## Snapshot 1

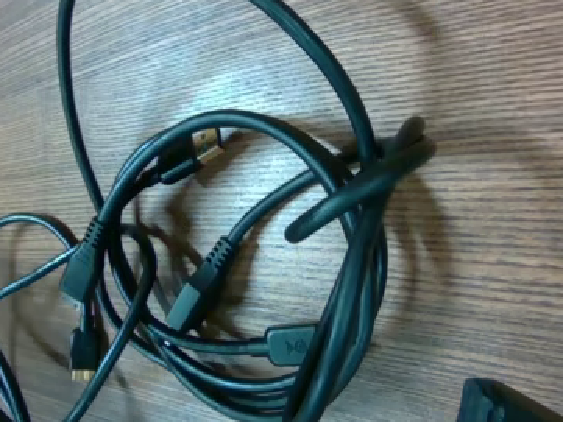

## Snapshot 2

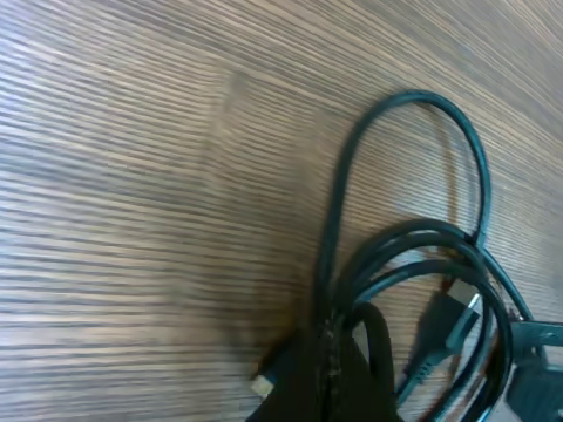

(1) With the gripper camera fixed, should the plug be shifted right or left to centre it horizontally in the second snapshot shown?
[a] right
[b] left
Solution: [b]
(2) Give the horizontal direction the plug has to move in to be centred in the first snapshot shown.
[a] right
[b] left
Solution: [a]
